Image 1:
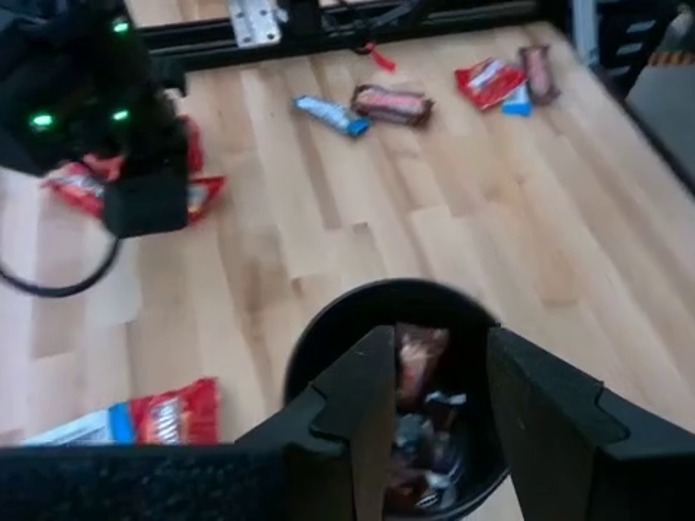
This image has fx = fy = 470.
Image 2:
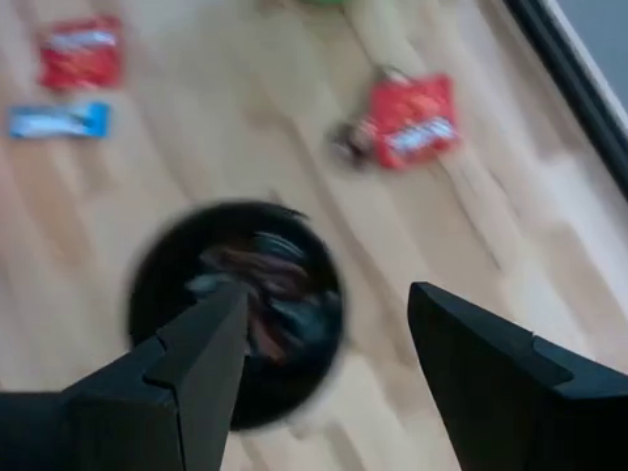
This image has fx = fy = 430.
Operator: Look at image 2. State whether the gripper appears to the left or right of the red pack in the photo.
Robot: Right
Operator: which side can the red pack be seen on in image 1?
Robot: Left
